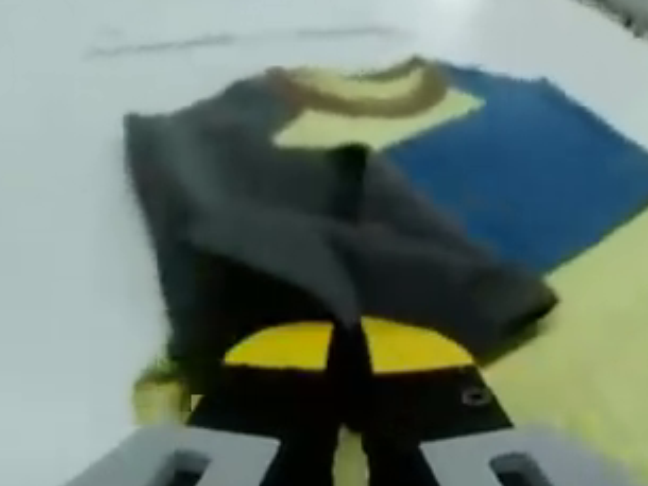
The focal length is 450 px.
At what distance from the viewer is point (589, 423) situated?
146 mm

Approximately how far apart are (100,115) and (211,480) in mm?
240

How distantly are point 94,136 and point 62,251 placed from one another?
0.271 feet

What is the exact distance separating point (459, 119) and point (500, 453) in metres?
0.245

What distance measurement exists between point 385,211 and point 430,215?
0.067ft

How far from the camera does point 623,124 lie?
0.313 meters

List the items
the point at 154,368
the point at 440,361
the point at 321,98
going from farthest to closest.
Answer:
the point at 321,98
the point at 154,368
the point at 440,361

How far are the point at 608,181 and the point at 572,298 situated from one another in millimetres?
103

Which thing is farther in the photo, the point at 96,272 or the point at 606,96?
the point at 606,96

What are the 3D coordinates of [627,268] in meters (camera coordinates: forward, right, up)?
(0.202, 0.159, -0.023)

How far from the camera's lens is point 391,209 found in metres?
0.200

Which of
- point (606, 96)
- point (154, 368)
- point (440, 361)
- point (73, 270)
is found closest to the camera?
point (440, 361)

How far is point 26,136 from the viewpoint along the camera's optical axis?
217 mm

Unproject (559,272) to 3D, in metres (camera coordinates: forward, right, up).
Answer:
(0.198, 0.113, -0.020)

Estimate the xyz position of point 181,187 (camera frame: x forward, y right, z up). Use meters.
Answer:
(0.191, -0.062, 0.022)

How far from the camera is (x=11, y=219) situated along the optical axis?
0.179m

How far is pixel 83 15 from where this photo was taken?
13.05 inches

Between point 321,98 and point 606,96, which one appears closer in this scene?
point 321,98

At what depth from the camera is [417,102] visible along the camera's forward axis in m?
0.281

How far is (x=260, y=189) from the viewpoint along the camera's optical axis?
20.6cm

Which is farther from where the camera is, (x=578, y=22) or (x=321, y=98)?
(x=578, y=22)

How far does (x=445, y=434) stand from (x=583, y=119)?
29.7cm

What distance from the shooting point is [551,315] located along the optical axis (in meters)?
0.181
